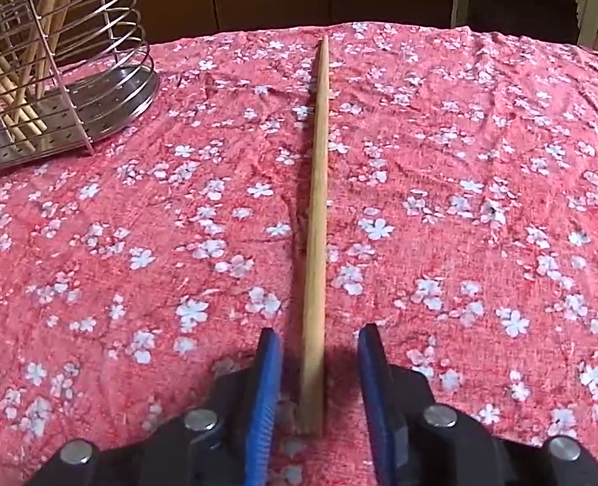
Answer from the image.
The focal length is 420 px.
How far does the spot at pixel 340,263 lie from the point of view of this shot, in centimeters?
14.9
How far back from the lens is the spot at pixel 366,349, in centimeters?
10.5
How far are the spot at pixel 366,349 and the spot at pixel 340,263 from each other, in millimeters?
48
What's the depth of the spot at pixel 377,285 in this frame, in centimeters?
14.2
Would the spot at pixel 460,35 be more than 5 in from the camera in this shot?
Yep
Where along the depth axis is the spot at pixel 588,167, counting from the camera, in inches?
7.0
